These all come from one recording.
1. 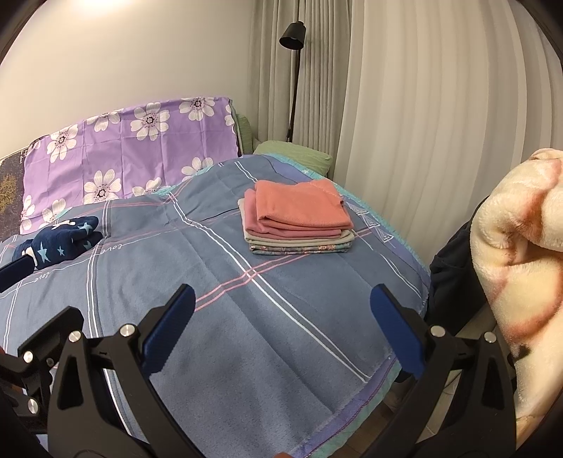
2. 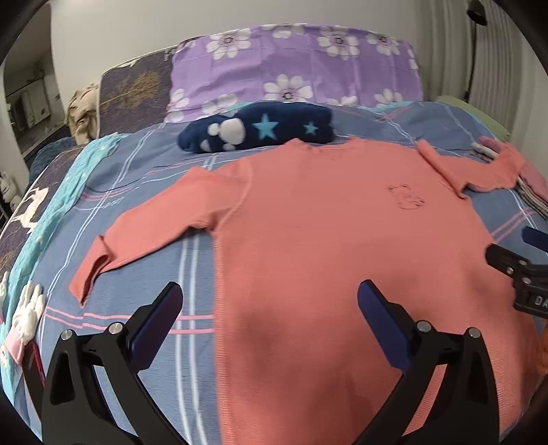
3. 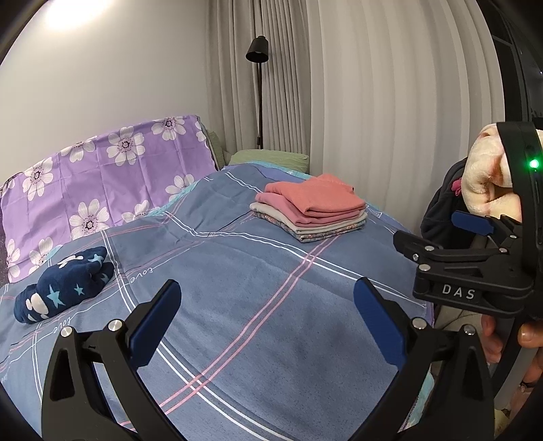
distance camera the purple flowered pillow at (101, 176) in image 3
0.819 meters
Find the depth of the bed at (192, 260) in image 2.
0.213 meters
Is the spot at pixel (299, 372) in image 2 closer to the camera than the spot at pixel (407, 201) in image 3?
Yes
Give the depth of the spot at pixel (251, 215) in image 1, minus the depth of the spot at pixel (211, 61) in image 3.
-0.876 meters
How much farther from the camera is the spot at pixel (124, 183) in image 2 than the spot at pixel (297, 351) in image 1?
0.188 meters
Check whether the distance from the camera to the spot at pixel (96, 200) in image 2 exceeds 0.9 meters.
No
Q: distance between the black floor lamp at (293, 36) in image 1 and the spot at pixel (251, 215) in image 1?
0.970 meters
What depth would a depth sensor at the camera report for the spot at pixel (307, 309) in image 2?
0.163 meters
